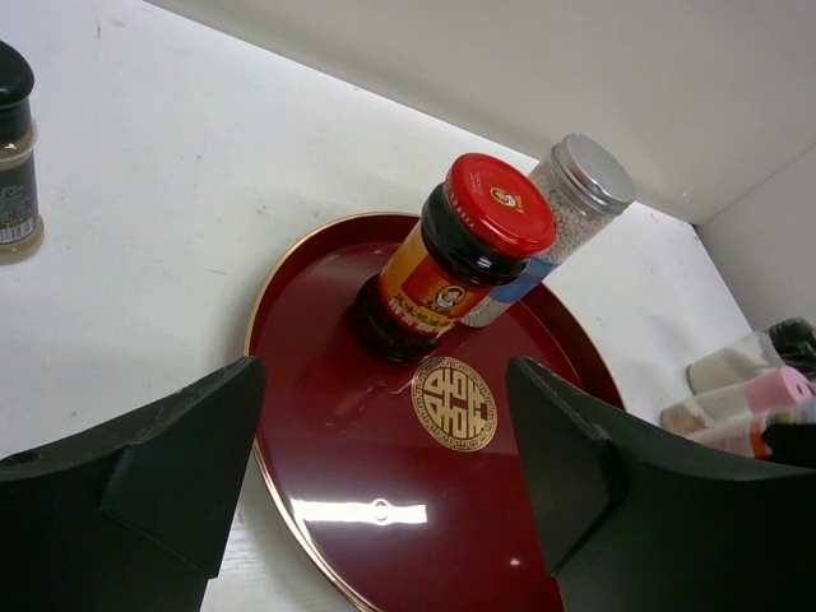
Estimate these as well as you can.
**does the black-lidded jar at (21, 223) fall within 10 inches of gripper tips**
yes

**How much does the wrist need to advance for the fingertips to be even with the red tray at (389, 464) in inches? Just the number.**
1.4

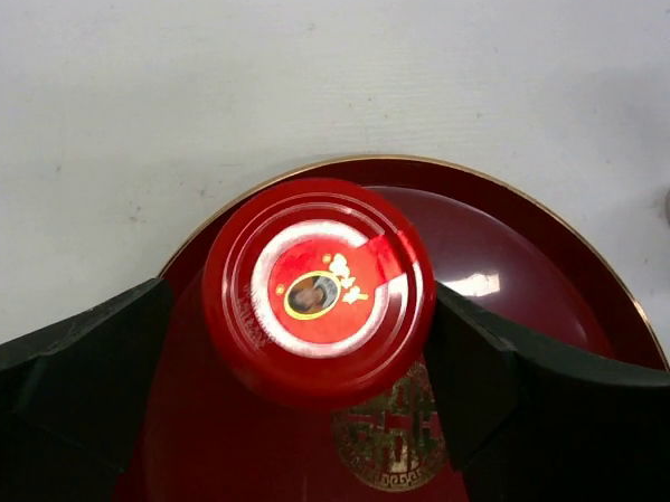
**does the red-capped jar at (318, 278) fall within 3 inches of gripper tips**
yes

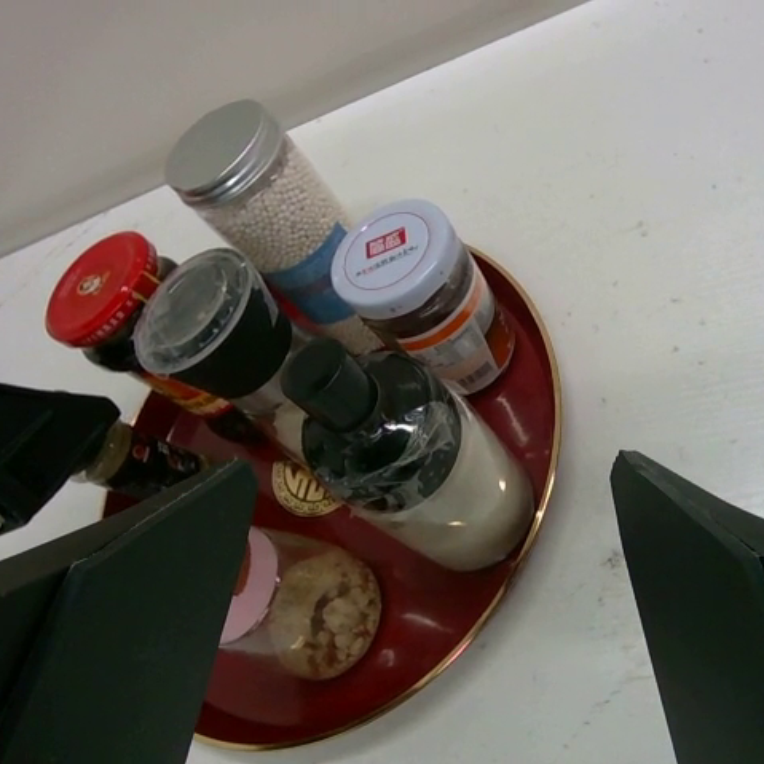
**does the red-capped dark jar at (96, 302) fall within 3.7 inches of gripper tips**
no

